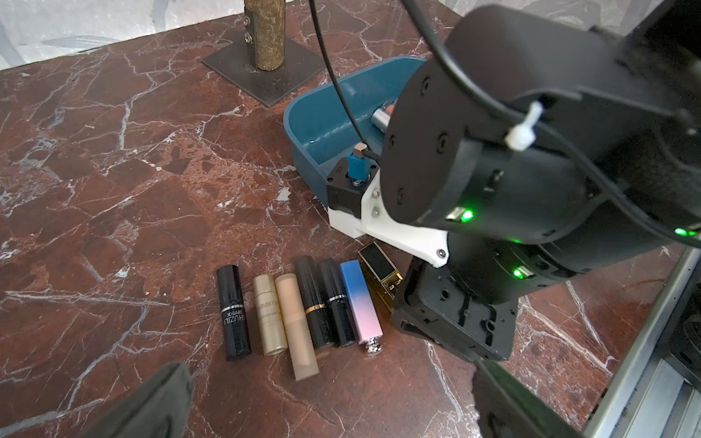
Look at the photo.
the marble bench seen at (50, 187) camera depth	28.8 cm
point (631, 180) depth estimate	9.8 cm
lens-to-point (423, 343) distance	28.4 cm
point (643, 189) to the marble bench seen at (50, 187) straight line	45.7 cm
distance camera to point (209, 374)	23.8 cm
